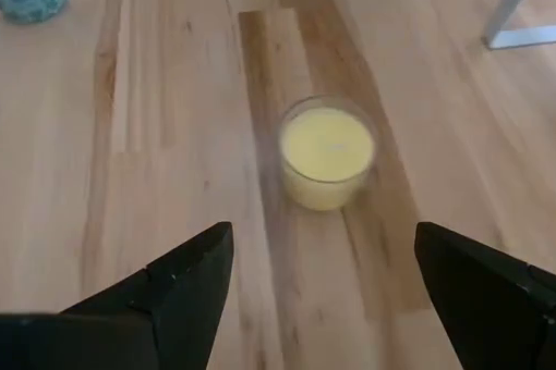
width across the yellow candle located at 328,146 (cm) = 4.4
